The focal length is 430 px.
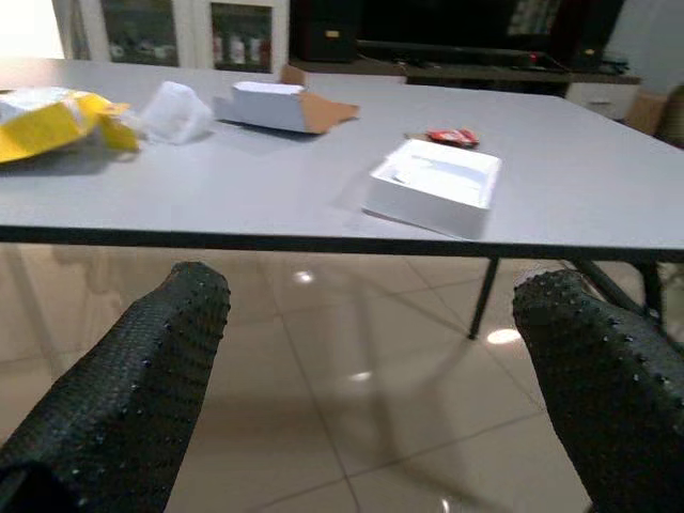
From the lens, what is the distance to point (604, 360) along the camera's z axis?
0.071 m

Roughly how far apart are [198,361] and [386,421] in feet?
3.430

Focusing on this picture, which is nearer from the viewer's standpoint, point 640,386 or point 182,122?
point 640,386

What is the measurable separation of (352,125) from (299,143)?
0.120 meters

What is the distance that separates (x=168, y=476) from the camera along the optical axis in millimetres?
71

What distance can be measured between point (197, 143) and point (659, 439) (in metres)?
0.522

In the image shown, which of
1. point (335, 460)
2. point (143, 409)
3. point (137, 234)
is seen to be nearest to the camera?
point (143, 409)

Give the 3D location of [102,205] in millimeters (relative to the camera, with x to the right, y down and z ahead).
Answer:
(-204, -37, 369)

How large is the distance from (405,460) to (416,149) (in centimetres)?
74.4

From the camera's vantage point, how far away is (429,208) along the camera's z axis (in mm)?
388

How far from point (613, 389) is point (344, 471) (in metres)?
0.965

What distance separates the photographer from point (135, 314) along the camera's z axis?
77 millimetres

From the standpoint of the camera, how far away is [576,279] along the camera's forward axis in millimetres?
88

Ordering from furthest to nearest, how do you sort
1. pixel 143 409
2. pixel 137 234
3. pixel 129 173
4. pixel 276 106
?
pixel 276 106
pixel 129 173
pixel 137 234
pixel 143 409

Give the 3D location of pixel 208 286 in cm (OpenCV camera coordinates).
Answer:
(-2.7, 0.8, 8.9)

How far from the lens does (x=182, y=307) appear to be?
77mm

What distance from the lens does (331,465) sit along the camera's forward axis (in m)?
0.930

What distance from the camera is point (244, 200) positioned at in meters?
0.405

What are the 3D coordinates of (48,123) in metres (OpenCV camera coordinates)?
(-0.266, -0.114, 0.394)

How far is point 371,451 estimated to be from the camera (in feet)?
3.180

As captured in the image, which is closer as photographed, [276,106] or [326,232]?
[326,232]
